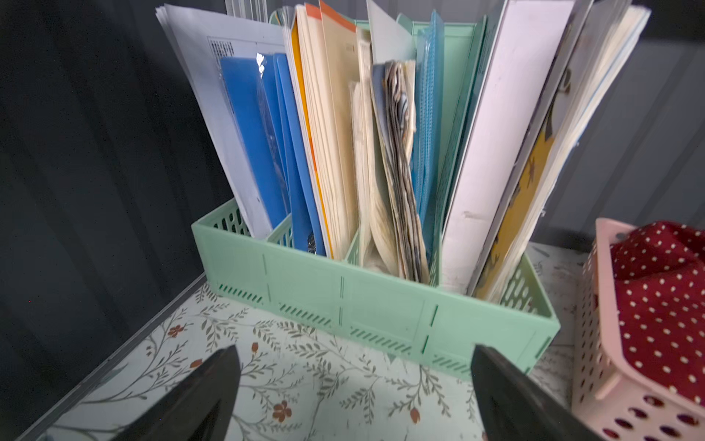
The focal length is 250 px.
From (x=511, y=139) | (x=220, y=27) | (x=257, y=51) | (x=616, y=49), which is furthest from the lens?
(x=257, y=51)

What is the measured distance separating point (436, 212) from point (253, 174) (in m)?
0.207

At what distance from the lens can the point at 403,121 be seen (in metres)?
0.204

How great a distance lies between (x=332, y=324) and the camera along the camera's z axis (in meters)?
0.251

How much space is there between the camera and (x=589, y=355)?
0.697ft

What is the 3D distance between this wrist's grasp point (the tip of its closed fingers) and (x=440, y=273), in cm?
14.5

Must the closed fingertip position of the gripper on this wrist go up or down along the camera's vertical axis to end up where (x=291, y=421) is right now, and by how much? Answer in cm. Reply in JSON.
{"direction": "down", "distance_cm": 9.8}

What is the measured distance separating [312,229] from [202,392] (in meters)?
0.217

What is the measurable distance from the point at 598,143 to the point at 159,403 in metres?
0.499

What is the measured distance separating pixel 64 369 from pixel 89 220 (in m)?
0.137

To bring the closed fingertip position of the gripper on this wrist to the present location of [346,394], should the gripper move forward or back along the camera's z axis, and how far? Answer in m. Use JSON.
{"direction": "forward", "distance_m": 0.117}

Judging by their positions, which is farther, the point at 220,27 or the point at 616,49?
the point at 220,27

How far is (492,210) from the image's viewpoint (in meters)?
0.233

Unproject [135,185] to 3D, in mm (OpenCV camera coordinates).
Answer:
(-243, -37, 277)

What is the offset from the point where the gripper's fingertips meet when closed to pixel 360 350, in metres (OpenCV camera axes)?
(0.009, 0.071, 0.151)

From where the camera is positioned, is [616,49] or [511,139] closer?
[616,49]

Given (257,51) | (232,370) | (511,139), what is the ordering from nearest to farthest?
(232,370), (511,139), (257,51)

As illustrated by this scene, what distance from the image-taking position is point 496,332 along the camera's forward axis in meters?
0.192

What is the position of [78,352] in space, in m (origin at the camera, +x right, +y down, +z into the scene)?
(-0.274, 0.124, 0.247)

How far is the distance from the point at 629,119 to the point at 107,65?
1.985 feet

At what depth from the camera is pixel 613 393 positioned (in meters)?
0.169

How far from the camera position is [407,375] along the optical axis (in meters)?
0.228

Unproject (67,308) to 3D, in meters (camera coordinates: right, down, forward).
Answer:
(-0.273, 0.080, 0.236)

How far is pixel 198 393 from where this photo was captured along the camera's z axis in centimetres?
7.5

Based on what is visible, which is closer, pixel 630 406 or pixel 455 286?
pixel 630 406

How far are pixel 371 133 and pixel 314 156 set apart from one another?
0.195 ft

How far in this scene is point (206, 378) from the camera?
0.080 m
